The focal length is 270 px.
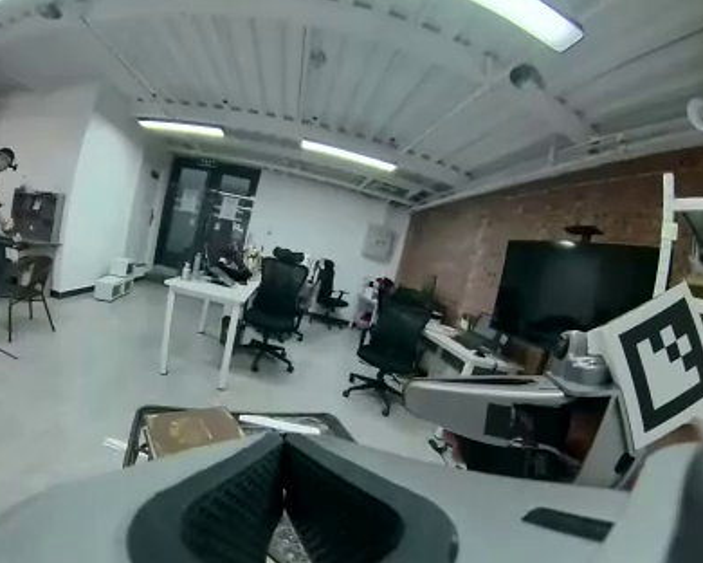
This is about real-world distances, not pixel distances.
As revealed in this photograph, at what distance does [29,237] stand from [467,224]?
5642 millimetres

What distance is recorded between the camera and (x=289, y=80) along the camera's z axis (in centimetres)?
244.3

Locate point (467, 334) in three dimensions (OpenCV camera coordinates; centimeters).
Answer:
(109.7, 47.9, 254.0)

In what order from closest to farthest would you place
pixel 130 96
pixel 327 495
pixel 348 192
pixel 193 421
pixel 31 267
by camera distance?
pixel 327 495 < pixel 193 421 < pixel 31 267 < pixel 130 96 < pixel 348 192

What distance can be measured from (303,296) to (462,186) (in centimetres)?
277.9

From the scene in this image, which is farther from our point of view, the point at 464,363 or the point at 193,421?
the point at 464,363

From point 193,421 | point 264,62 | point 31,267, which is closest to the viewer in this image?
point 193,421

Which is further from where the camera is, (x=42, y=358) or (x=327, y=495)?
(x=42, y=358)

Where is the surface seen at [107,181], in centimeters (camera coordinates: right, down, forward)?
(-318.4, -146.6, 264.0)

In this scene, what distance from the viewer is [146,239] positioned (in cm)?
417.3

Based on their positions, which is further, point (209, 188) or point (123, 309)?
point (209, 188)

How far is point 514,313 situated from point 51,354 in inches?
139.22

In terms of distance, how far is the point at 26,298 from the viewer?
1.212m

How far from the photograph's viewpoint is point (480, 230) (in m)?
3.443

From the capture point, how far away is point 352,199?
535.3cm

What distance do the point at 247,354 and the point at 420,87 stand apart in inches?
121.89

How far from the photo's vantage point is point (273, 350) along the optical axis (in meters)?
2.654

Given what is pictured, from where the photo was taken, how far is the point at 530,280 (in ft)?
6.279

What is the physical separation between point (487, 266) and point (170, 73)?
4186 mm

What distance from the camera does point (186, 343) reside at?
7.678 feet

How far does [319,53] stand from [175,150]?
12.027ft

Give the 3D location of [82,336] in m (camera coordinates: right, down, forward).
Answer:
(-2.360, 0.470, 1.637)

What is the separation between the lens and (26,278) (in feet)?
4.229
